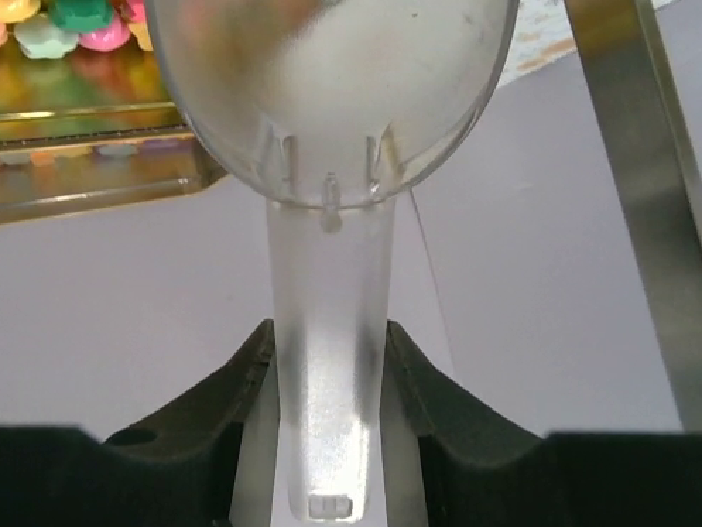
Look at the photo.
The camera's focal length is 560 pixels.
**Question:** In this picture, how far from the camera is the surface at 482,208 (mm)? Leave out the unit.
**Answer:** 696

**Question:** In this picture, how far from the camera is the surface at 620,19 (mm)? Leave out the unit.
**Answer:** 152

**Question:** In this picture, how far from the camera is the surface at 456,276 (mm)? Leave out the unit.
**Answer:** 748

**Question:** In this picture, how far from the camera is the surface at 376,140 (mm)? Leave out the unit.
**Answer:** 92

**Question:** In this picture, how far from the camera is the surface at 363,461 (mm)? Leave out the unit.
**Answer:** 135

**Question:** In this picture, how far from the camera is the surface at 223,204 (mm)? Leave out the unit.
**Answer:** 612

